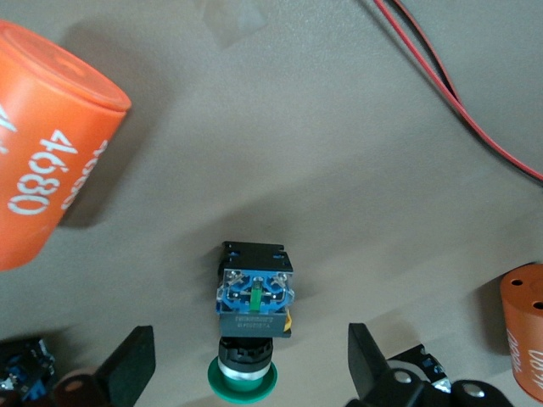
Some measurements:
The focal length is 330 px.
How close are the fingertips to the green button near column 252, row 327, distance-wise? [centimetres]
The green button near column 252, row 327 is 0.5 cm away.
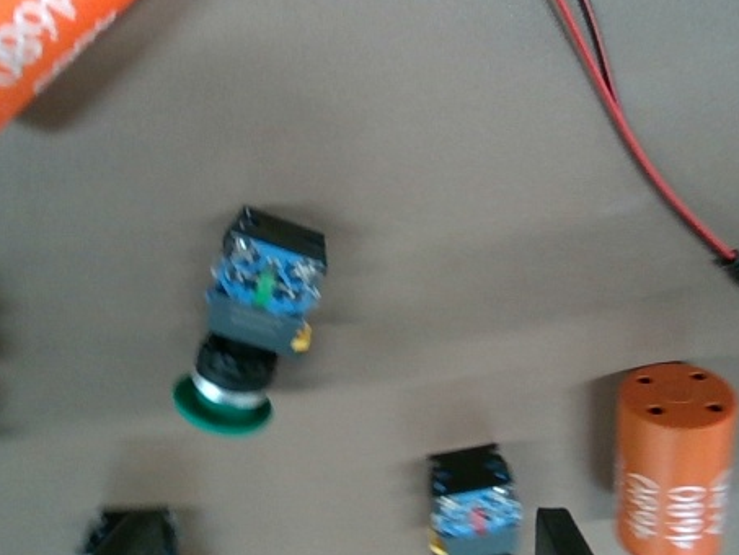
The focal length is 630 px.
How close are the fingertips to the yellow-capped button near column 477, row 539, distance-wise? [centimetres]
The yellow-capped button near column 477, row 539 is 12.6 cm away.
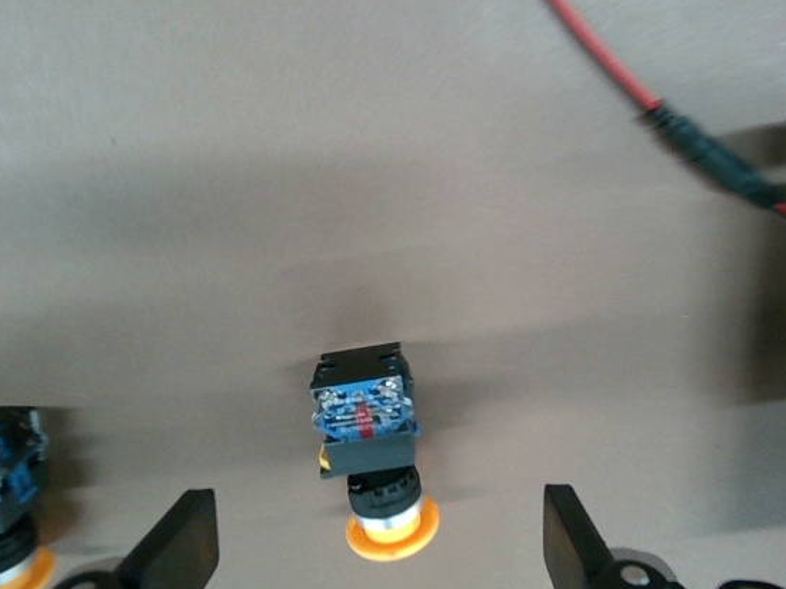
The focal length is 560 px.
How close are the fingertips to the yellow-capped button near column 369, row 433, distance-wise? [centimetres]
The yellow-capped button near column 369, row 433 is 4.1 cm away.
